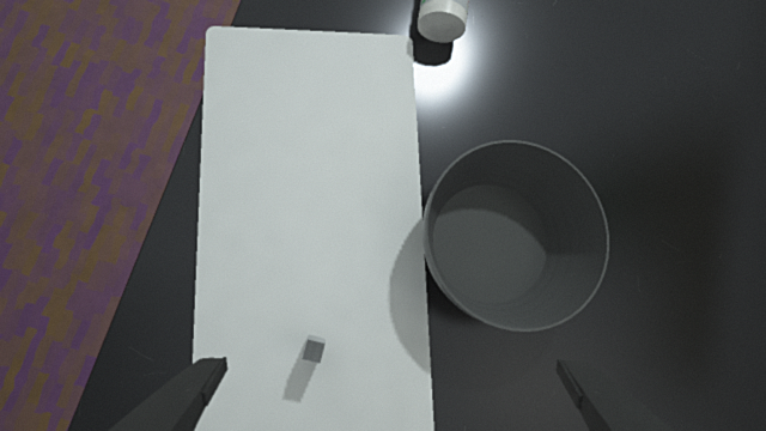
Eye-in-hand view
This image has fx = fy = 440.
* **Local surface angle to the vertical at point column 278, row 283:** 90 degrees
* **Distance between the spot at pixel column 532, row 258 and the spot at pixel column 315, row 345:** 0.25 meters
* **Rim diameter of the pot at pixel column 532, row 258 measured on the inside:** 0.17 meters
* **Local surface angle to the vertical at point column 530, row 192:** 29 degrees
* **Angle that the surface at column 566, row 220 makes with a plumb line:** 22 degrees
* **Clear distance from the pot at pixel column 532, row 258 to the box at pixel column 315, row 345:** 0.11 meters
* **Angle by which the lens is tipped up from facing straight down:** 14 degrees
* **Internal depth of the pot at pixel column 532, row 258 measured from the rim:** 0.07 meters
